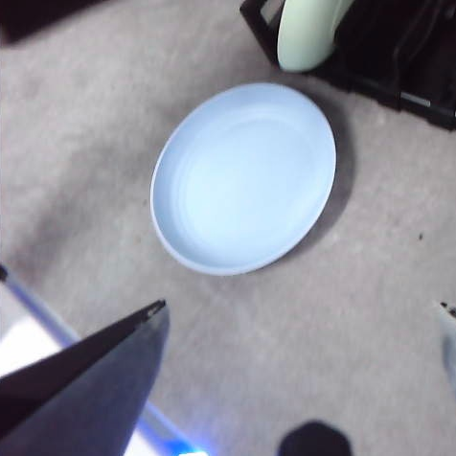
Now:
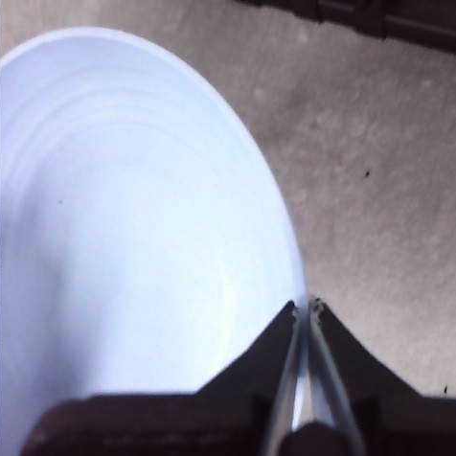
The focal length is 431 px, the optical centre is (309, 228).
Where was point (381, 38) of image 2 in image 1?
[448, 130]
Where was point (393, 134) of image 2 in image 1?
[448, 207]
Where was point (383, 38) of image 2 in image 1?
[450, 130]
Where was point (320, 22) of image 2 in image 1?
[398, 111]
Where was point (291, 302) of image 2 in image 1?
moved
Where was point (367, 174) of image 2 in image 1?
[420, 238]
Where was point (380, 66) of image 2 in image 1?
[444, 152]
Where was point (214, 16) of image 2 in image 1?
[308, 95]
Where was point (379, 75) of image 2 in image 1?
[442, 158]
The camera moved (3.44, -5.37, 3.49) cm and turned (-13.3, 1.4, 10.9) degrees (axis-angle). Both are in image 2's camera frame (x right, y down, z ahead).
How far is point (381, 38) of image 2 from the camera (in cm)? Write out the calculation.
Same point in image 1: (448, 130)
Lens distortion: small
Corrected for the turn = (448, 130) rotated by (13.3, -1.4, -10.9) degrees = (416, -8)
Parallax in y = -8 - 38 = -46 px
Pixels from centre = -8 - 228 = -236 px
Depth = (focal length * move down - pixels from centre * move ahead) / parallax = (431 * (-5.37) - (-236) * 3.49) / (-46) = (-2314.47 - (-823.64)) / (-46) = -1490.83 / (-46) = 32.4 cm
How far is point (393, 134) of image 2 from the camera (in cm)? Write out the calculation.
Same point in image 1: (448, 207)
Lens distortion: small
Corrected for the turn = (448, 207) rotated by (13.3, -1.4, -10.9) degrees = (426, 78)
Parallax in y = 78 - 134 = -56 px
Pixels from centre = 78 - 228 = -150 px
Depth = (focal length * move down - pixels from centre * move ahead) / parallax = (431 * (-5.37) - (-150) * 3.49) / (-56) = (-2314.47 - (-523.5)) / (-56) = -1790.97 / (-56) = 32.0 cm
